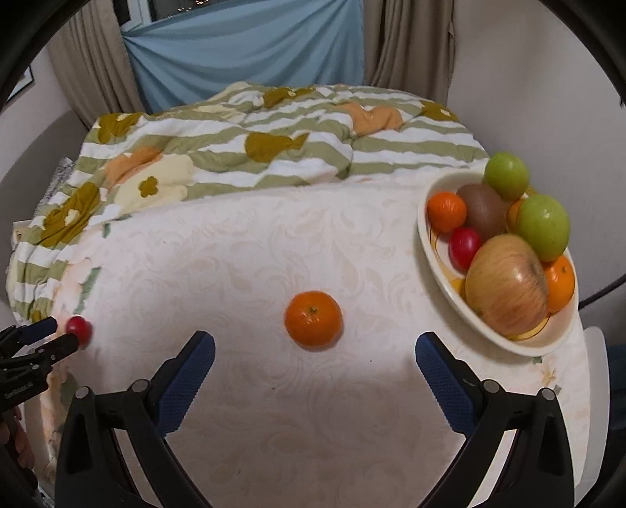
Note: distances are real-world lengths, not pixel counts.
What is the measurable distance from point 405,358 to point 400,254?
0.291 feet

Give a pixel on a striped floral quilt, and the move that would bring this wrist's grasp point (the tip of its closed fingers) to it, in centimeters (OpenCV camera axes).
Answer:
[274, 137], offset (-10.7, -38.4, 43.8)

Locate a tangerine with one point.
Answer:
(313, 319)

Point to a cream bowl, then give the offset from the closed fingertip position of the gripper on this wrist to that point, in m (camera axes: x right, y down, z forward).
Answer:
[438,266], offset (0.085, -0.037, 0.021)

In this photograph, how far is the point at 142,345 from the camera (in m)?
0.16

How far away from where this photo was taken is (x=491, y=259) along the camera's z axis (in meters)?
0.12

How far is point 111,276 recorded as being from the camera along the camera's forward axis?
0.660 ft

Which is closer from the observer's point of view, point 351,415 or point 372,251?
point 351,415

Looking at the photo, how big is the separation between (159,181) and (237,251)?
0.54 meters

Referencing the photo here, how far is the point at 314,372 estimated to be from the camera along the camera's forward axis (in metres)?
0.15

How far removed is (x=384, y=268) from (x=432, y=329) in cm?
6.3

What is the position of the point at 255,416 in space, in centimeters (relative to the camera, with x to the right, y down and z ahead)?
(-4.0, 10.1, 13.7)

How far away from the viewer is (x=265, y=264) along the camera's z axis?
0.649 ft

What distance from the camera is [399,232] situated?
0.686 feet

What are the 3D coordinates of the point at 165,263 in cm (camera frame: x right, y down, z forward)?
(-14.6, -0.4, 20.5)

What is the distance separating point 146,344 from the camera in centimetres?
16.3

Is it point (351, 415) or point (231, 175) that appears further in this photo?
point (231, 175)

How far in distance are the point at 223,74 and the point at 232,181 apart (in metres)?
1.00

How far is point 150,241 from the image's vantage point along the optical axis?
22.1cm

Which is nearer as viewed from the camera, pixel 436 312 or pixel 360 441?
pixel 360 441

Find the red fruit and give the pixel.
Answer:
[78,329]
